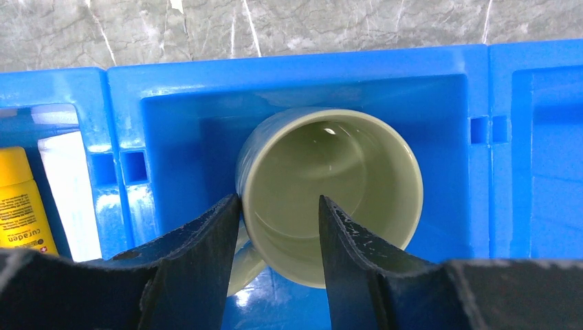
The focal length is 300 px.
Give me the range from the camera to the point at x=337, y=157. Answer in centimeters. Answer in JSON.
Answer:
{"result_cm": 21.4}
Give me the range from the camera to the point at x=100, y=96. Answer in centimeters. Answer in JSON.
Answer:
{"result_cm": 10.4}
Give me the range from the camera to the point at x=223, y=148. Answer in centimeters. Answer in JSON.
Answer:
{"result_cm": 21.9}
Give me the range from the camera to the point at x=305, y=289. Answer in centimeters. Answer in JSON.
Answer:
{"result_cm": 24.2}
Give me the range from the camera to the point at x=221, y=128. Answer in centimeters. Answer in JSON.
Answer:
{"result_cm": 21.6}
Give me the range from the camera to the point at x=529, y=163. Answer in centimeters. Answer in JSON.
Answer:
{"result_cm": 25.8}
